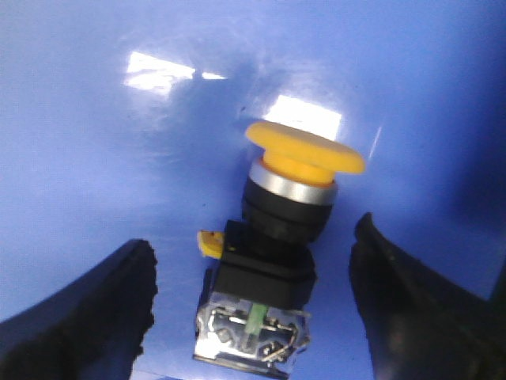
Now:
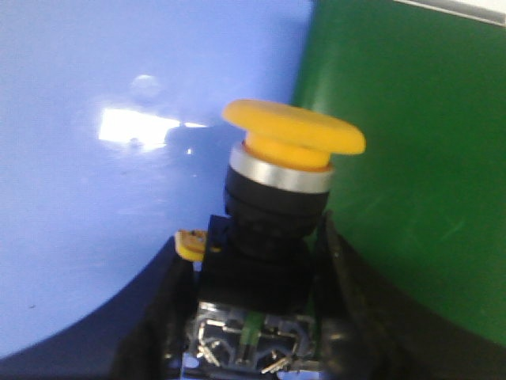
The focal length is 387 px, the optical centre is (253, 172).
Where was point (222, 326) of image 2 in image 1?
moved
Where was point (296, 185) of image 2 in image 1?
moved
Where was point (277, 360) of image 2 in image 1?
moved
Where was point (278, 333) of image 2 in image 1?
moved
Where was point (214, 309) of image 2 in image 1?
moved
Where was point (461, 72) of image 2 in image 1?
out of view
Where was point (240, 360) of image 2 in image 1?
moved
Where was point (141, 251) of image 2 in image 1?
hidden
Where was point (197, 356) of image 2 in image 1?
moved
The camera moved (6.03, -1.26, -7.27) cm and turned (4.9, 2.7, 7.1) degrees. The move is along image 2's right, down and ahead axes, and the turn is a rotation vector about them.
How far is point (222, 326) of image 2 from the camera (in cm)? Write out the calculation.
Same point in image 1: it moved, so can't triangulate
Depth ≈ 11.0 cm
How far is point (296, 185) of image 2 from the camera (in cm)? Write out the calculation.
Same point in image 1: it moved, so can't triangulate
Depth ≈ 9.9 cm
